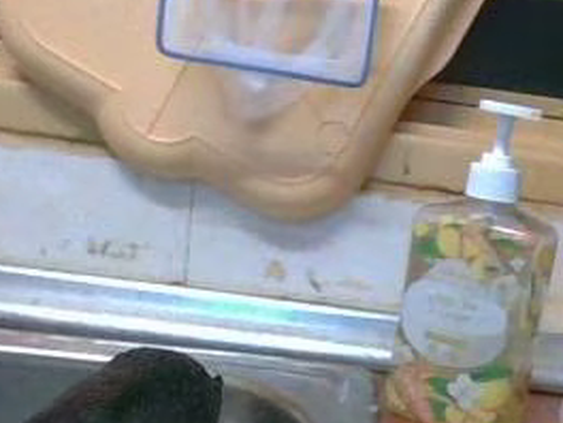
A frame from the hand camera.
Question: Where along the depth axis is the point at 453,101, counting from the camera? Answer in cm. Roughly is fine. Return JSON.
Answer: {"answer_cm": 61}

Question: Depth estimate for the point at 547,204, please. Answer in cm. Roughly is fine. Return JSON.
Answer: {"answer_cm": 57}

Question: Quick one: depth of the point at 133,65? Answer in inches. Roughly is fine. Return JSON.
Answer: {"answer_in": 23}

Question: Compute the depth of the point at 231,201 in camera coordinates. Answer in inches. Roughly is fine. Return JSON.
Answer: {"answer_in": 23}

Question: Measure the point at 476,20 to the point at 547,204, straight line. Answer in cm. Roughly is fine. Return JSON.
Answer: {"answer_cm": 15}

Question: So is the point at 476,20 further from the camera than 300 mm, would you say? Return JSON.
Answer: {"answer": true}

